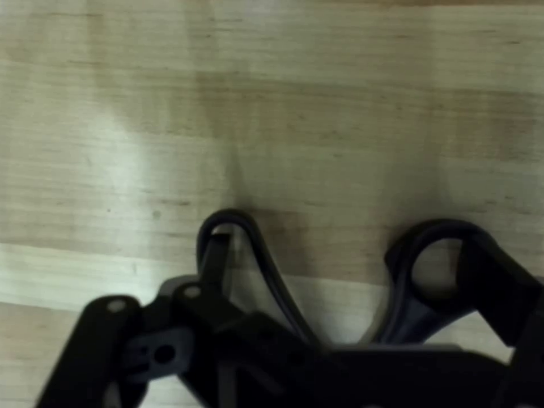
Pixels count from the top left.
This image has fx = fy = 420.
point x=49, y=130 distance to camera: 18.0 centimeters
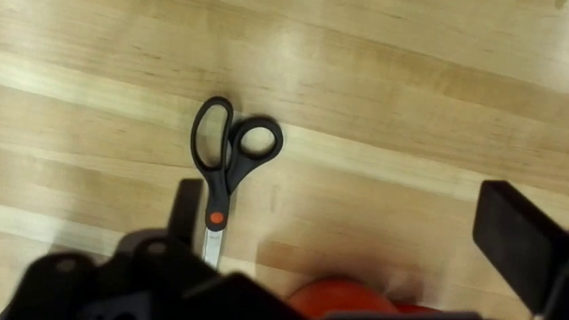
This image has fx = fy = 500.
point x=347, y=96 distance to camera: 39.6 centimeters
